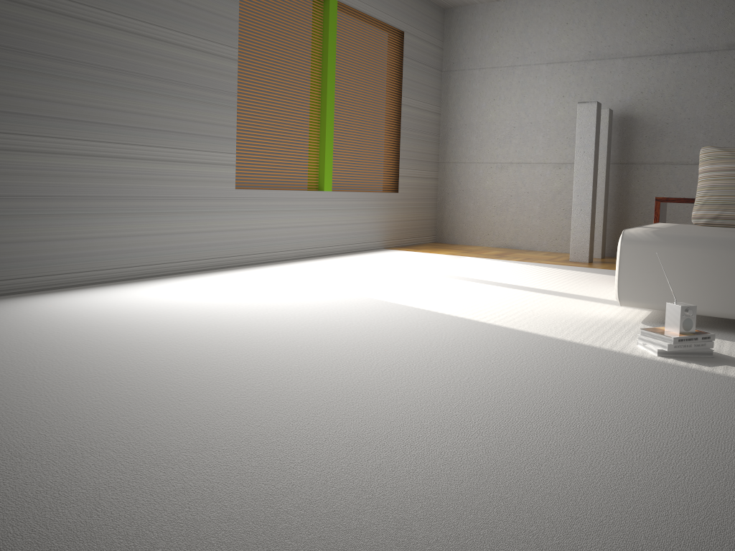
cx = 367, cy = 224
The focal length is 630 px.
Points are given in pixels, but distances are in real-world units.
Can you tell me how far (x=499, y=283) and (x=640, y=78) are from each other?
374cm

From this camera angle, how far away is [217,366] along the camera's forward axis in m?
2.47

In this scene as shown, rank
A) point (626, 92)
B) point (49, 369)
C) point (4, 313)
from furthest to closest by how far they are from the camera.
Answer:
1. point (626, 92)
2. point (4, 313)
3. point (49, 369)

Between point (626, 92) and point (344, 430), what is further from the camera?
point (626, 92)

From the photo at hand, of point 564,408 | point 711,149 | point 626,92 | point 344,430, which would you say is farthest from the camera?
point 626,92

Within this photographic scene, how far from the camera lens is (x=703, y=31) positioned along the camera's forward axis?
687cm

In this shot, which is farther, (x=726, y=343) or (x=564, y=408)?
(x=726, y=343)

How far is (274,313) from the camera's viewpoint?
351 centimetres

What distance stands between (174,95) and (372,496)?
3926 mm

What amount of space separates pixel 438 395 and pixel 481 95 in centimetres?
658

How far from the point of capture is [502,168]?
8130 mm

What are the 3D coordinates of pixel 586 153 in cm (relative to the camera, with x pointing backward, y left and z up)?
(-665, -229, 74)

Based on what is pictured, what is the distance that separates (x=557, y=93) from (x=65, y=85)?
5.67 m

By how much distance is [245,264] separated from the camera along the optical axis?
18.1 feet

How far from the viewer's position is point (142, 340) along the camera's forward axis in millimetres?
2828

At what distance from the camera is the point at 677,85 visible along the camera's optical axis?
703 cm

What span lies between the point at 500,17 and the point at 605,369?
21.0 feet

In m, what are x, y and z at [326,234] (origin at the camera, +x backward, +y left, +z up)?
(-6.51, 0.42, -0.10)

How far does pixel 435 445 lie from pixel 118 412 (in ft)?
3.17

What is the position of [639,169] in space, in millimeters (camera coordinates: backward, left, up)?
(-7263, -3110, 631)

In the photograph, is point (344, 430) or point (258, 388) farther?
point (258, 388)

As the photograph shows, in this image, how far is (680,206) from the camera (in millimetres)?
7045

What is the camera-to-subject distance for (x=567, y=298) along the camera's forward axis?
4.37 m
